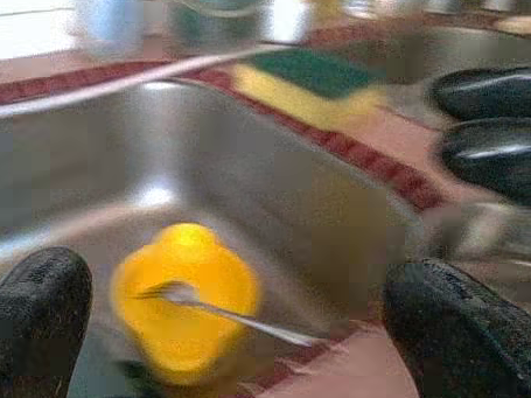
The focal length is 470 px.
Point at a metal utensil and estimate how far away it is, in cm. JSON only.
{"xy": [177, 292], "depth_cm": 35.7}
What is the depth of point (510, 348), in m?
0.067
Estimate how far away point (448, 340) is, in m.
0.078
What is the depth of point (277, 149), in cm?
37.8
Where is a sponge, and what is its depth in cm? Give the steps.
Position in the image: (318, 88)
Edge pixels: (251, 60), (369, 111)
Span in pixels = sqrt((369 - 251)^2 + (111 - 60)^2) = 129 px
Actual span ≈ 10.1 cm
Distance = focal length * actual span / span in pixels = 470 * 10.1 / 129 = 36.8 cm
